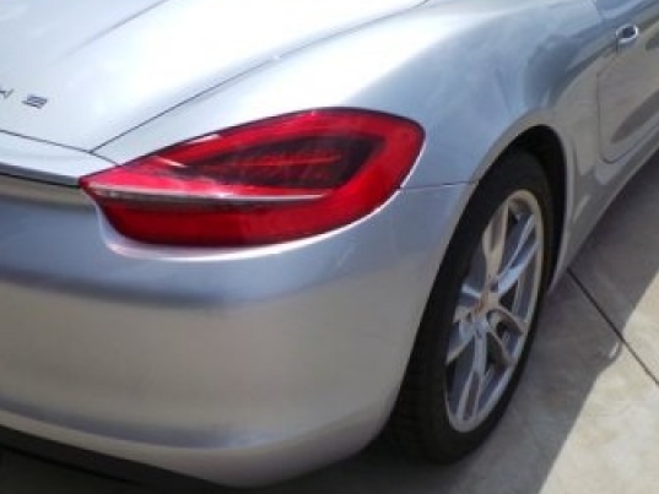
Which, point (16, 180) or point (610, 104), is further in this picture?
point (610, 104)

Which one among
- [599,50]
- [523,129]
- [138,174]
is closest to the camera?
[138,174]

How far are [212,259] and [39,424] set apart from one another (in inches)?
18.8

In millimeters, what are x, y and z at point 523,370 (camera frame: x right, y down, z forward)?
(529, 335, 2655)

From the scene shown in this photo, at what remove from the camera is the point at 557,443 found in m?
2.51

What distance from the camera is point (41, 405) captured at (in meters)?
1.74

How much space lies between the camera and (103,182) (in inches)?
63.3

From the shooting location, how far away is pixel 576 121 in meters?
2.51

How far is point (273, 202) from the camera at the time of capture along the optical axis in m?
1.66

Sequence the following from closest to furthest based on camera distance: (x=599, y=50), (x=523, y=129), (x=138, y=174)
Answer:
(x=138, y=174)
(x=523, y=129)
(x=599, y=50)

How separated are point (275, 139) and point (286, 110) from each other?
0.23 ft

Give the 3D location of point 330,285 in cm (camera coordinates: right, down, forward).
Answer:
(0, 7, 170)

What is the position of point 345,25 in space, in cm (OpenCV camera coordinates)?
(3, -49, 203)

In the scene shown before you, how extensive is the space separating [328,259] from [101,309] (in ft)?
1.33

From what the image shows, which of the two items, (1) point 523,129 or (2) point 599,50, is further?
(2) point 599,50

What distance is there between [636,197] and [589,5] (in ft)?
4.75

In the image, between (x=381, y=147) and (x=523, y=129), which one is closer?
(x=381, y=147)

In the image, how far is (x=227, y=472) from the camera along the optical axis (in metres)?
1.78

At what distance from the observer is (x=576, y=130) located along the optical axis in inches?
99.4

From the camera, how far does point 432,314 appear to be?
6.53ft

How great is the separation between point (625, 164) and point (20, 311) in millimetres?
2149

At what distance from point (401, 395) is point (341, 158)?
2.01ft

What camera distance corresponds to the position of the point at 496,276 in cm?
232
